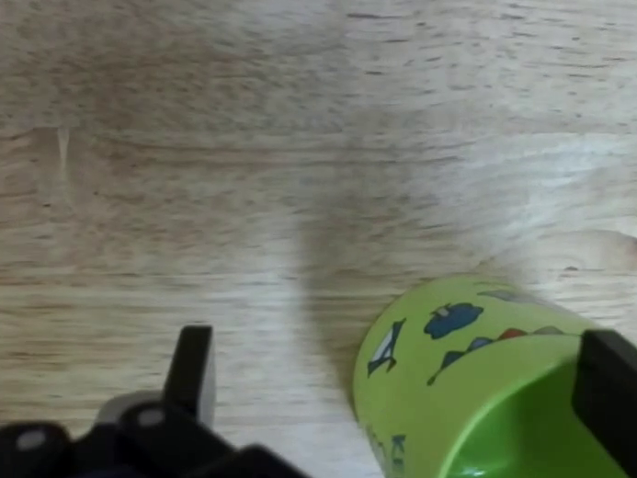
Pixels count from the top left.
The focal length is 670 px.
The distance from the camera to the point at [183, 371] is 0.13 m.
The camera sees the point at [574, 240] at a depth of 0.26 m.
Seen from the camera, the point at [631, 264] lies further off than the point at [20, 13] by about 0.05 m.
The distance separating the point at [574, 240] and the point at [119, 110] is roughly 0.17 m.
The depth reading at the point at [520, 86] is 0.25 m.
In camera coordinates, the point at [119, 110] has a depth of 0.23 m.
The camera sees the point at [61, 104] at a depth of 0.23 m.
